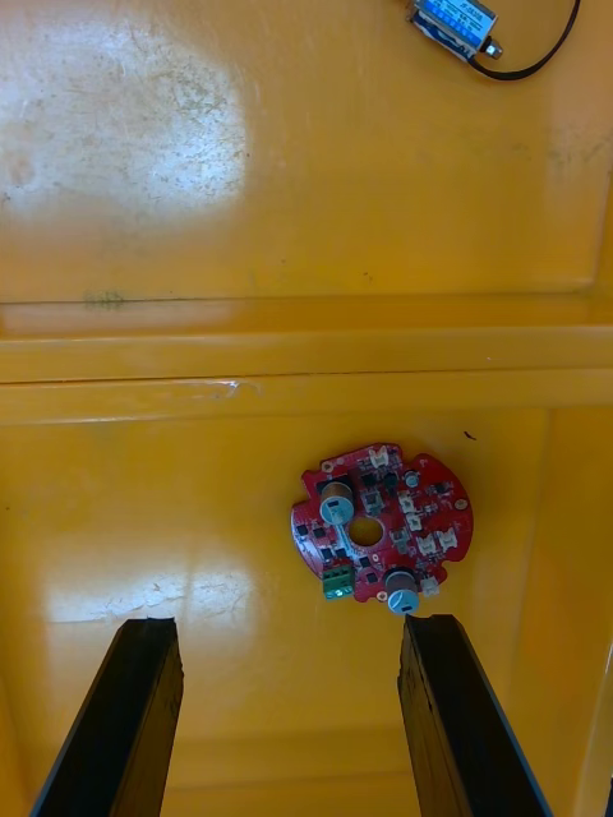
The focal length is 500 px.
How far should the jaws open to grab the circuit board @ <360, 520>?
Best guess: 9.2 cm.
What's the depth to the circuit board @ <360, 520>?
Close to 26.0 cm.
